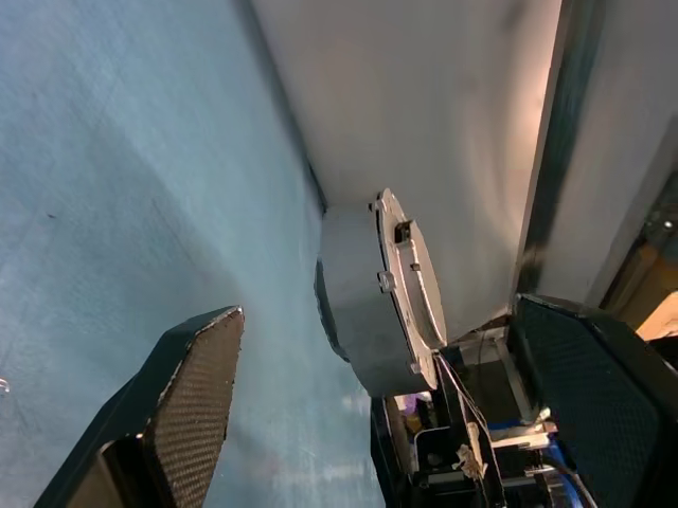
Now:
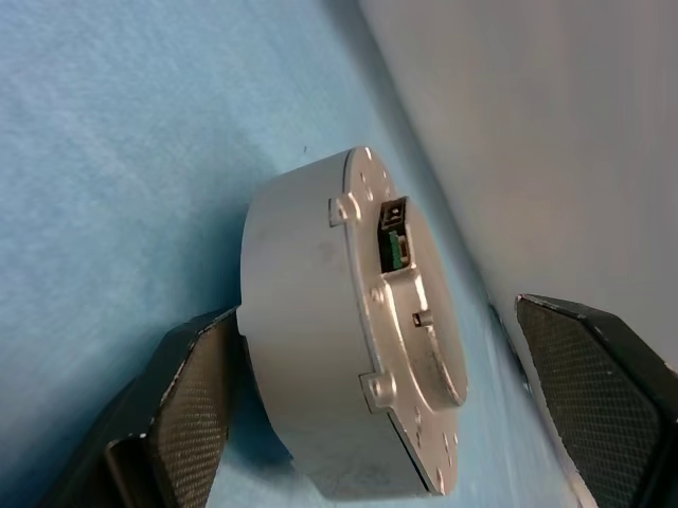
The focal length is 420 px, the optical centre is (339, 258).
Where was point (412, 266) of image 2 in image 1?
moved
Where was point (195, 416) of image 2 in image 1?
on the gripper
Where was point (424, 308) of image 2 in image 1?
moved
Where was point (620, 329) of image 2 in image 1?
on the gripper
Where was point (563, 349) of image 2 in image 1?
on the gripper
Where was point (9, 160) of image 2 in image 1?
out of view
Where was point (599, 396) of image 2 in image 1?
on the gripper
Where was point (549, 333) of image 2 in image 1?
on the gripper
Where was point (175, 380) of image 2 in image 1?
on the gripper
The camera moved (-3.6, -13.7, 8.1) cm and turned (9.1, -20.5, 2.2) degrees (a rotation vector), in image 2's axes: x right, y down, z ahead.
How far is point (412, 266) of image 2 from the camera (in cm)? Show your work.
In image 1: it moved, so can't triangulate
Depth by eye ≈ 10.0 cm
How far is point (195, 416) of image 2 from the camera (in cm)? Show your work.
In image 1: it moves with the camera, so can't triangulate
Depth by eye ≈ 7.1 cm
